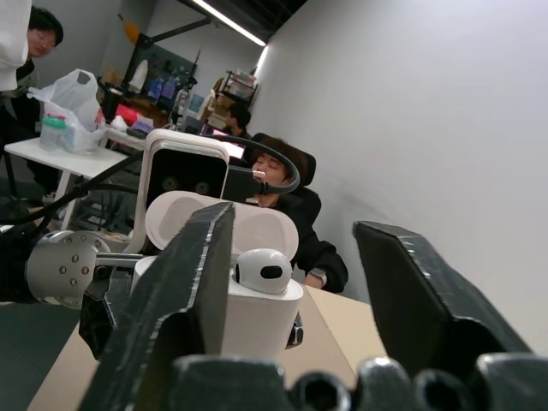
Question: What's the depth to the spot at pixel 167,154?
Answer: About 6.9 inches.

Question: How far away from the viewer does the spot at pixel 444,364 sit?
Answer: About 2.6 inches.

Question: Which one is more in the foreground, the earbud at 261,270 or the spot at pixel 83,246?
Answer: The earbud at 261,270.

